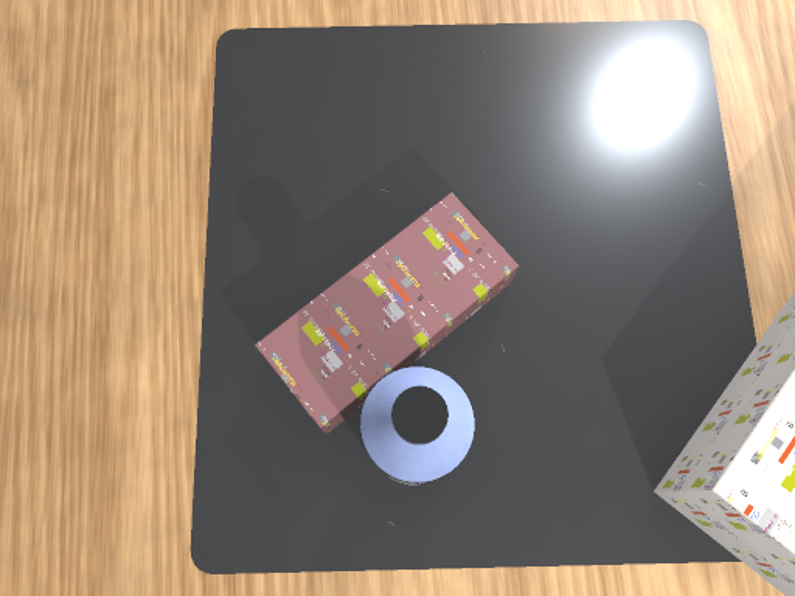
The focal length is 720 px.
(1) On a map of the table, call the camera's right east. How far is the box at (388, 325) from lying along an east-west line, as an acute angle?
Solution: about 40°
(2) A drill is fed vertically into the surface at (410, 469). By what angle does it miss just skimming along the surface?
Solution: about 34°
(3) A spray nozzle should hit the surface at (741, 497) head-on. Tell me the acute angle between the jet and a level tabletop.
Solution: about 89°
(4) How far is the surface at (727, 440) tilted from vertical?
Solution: about 0°
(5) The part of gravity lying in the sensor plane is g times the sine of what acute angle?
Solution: about 15°
